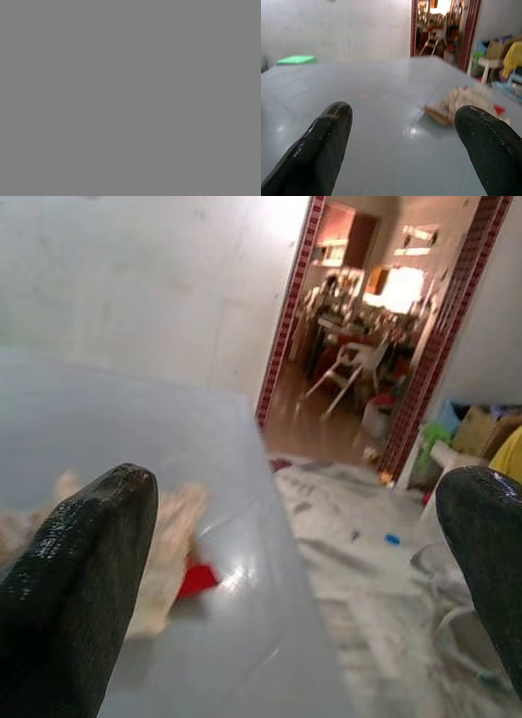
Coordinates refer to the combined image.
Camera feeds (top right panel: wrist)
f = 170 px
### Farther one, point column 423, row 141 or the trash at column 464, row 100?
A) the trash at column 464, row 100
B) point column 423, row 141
A

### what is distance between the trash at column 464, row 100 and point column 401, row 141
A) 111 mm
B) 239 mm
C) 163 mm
C

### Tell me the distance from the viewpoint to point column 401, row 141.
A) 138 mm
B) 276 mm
B

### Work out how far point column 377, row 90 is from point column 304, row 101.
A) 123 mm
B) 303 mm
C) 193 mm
C

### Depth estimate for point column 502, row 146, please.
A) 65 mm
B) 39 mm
A

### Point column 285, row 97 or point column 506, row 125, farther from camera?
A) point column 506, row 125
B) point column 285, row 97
B

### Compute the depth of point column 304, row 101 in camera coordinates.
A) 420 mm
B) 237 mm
A

